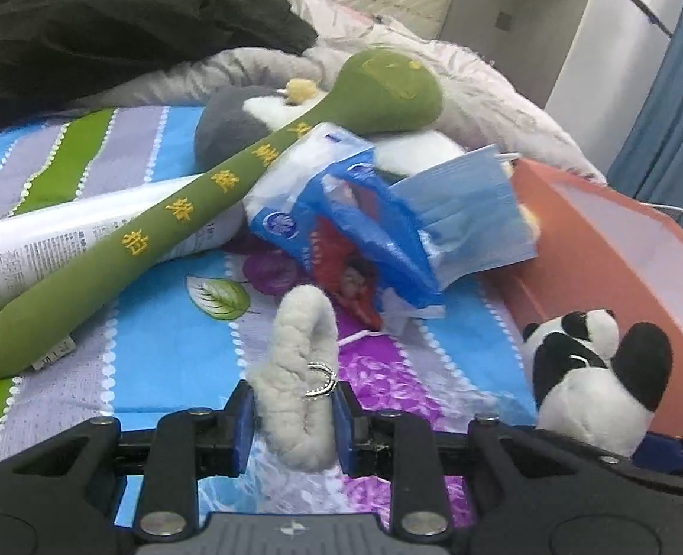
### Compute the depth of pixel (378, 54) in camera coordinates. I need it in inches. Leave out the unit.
15.2

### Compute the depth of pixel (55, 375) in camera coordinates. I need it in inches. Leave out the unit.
8.3

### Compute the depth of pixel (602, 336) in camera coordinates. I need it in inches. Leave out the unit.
8.1

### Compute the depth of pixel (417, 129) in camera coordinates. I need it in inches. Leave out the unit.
15.2

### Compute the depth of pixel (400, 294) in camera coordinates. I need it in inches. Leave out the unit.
12.4

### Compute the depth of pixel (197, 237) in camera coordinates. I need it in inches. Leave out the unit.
11.9

